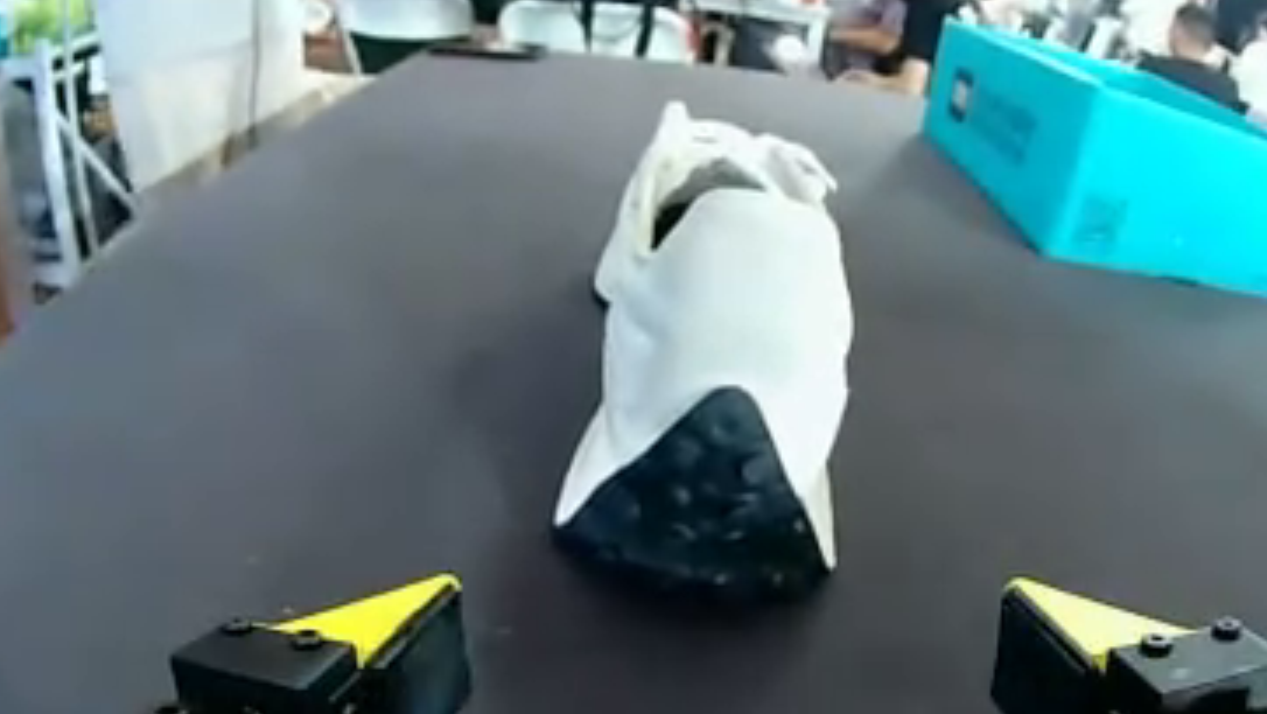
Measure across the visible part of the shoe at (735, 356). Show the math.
Physical size ≈ 7.6 cm
Opposite edges: (605, 334), (850, 376)
Size in pixels = sqrt((850 - 605)^2 + (376 - 334)^2) = 249 px
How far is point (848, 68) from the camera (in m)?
2.64
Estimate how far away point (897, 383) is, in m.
0.35
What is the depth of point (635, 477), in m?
0.21
